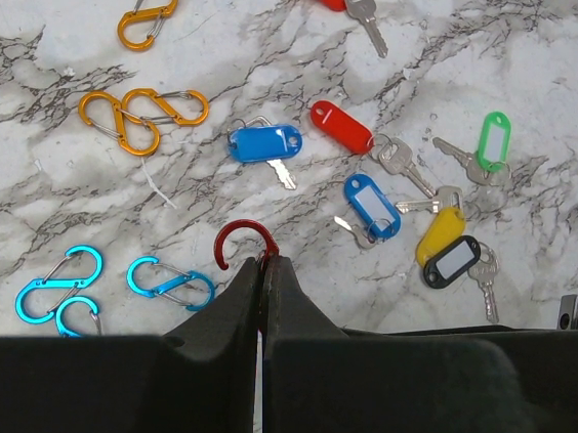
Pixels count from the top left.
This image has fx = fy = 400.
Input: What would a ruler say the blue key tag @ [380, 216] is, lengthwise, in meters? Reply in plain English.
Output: The estimated length of the blue key tag @ [380, 216] is 0.048 meters.
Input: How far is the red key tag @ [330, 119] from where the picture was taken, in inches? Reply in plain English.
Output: The distance between the lens and the red key tag @ [330, 119] is 10.6 inches.
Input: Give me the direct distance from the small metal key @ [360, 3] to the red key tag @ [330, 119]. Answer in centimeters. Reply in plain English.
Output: As the crow flies, the small metal key @ [360, 3] to the red key tag @ [330, 119] is 9.3 centimeters.
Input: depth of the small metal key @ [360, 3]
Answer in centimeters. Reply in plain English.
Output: In this image, the depth of the small metal key @ [360, 3] is roughly 28.6 centimeters.
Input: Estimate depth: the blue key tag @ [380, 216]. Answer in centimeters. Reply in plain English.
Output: The depth of the blue key tag @ [380, 216] is 26.7 centimeters.
